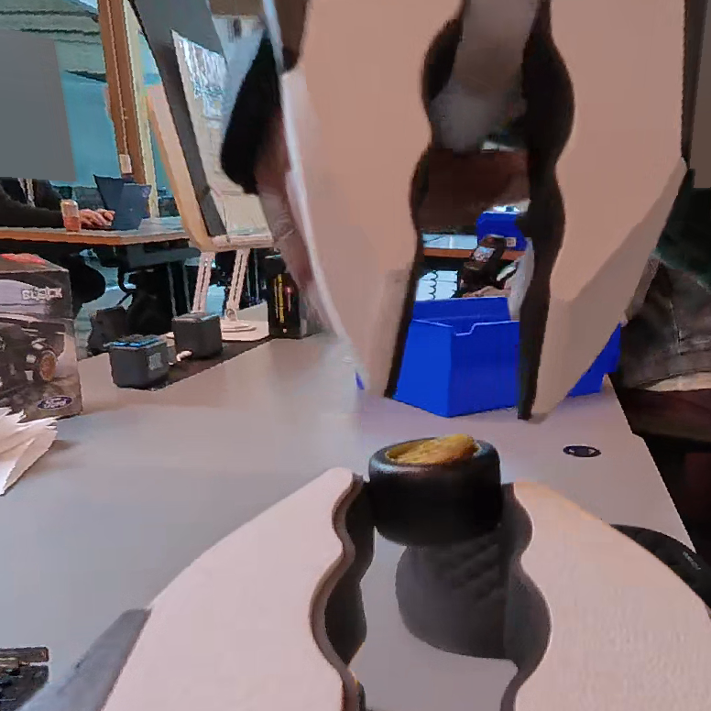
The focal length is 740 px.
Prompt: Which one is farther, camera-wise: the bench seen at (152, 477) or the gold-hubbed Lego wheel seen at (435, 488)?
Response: The bench is deeper.

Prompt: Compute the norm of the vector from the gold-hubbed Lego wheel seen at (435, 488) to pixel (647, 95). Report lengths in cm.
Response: 8.5 cm

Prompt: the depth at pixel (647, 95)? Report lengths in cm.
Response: Looks like 14.8 cm.

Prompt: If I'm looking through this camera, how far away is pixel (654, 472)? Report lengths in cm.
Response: Roughly 60.4 cm from the viewpoint.

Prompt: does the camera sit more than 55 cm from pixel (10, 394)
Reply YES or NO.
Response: YES

